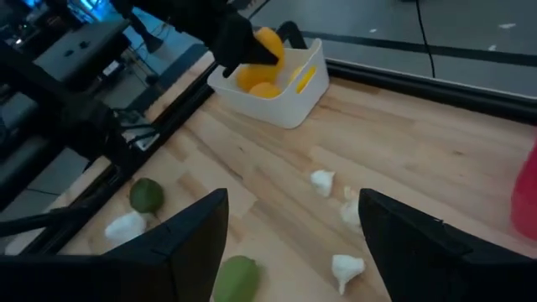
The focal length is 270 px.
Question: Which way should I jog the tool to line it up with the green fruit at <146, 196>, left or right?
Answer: Left, as far as I can tell.

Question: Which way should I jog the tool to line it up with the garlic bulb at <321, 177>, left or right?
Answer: Right, as far as I can tell.

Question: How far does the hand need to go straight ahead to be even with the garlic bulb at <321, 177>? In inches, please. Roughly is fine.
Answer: 9 in.

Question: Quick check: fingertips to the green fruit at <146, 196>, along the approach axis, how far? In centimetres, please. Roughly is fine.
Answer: Roughly 31 cm ahead of the tips.

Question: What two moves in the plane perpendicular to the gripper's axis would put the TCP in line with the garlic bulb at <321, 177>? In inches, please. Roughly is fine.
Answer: Move 2 in right and 4 in down.

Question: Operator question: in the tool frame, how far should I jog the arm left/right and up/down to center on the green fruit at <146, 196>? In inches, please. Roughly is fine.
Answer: Shift 9 in left and 7 in down.

